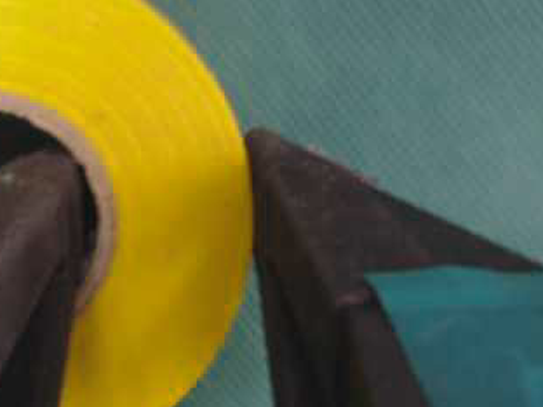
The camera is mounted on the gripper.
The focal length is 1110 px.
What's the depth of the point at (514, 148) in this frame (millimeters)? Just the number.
176

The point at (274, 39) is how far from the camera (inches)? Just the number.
6.6

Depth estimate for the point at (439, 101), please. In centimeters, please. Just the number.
17.3

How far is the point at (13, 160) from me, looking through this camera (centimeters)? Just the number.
14.7

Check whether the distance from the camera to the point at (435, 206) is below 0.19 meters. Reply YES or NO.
YES.

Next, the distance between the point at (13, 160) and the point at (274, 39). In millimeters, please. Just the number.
45

